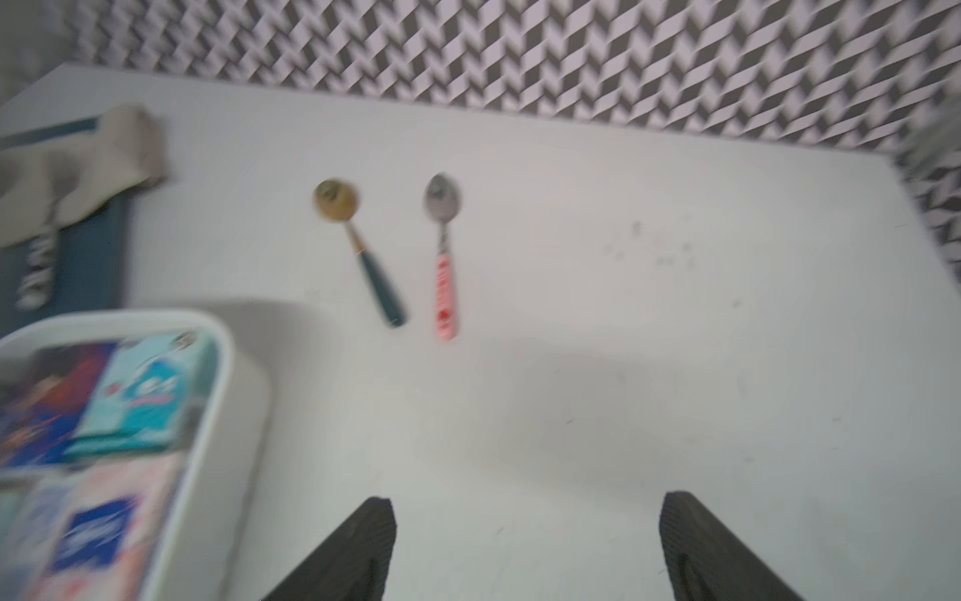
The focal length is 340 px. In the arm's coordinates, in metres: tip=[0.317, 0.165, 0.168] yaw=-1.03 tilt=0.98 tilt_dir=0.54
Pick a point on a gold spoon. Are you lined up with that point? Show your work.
Gold spoon: pixel (336, 198)
Spot straight below the gripper: (501, 511)
Error right in the image ≈ -0.171 m
Error up in the image ≈ 0.261 m
Image right, in the arm's axes = (cos(yaw), sin(yaw)) = (cos(-1.03), sin(-1.03)) = (0.515, -0.857)
Image up, in the arm's axes = (-sin(yaw), cos(yaw)) = (0.857, 0.515)
Move = error right × image right + error up × image up = -0.171 × (0.515, -0.857) + 0.261 × (0.857, 0.515) = (0.136, 0.281) m
Goal = tip + move = (0.317, 0.165) + (0.136, 0.281) = (0.453, 0.446) m
Distance to move = √(0.136² + 0.281²) = 0.312 m
Lined up (within 0.02 m)? 0.312 ≥ 0.02, so no
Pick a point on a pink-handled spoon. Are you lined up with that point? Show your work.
Pink-handled spoon: pixel (443, 201)
Spot straight below the gripper: (501, 511)
Error right in the image ≈ -0.060 m
Error up in the image ≈ 0.260 m
Image right, in the arm's axes = (cos(yaw), sin(yaw)) = (cos(-1.03), sin(-1.03)) = (0.515, -0.857)
Image up, in the arm's axes = (-sin(yaw), cos(yaw)) = (0.857, 0.515)
Move = error right × image right + error up × image up = -0.060 × (0.515, -0.857) + 0.260 × (0.857, 0.515) = (0.192, 0.185) m
Goal = tip + move = (0.317, 0.165) + (0.192, 0.185) = (0.509, 0.350) m
Distance to move = √(0.192² + 0.185²) = 0.267 m
Lined up (within 0.02 m)? 0.267 ≥ 0.02, so no
